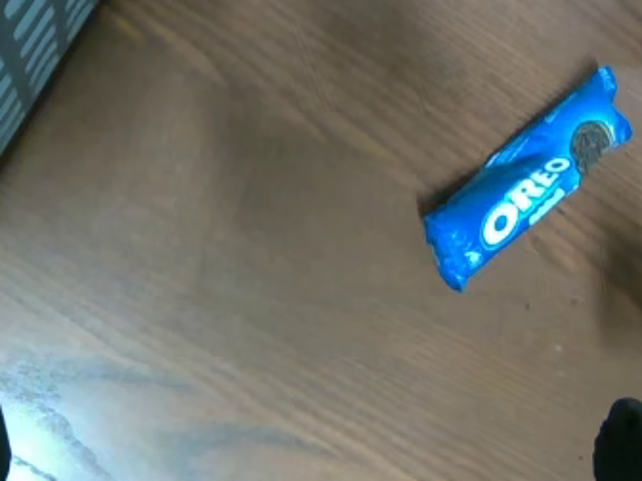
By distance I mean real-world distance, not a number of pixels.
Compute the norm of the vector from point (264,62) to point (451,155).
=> roughly 14.6 centimeters
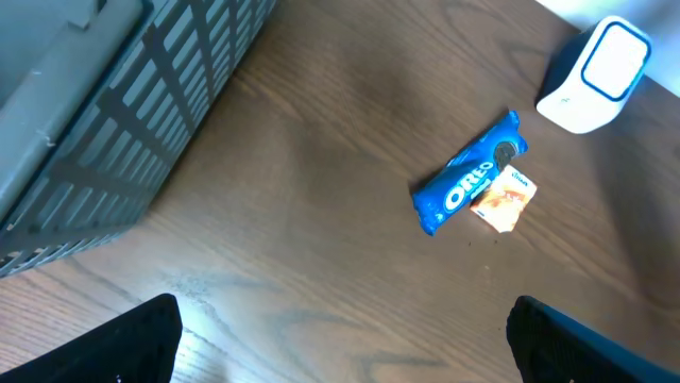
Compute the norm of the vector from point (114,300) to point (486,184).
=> roughly 42.3 centimeters
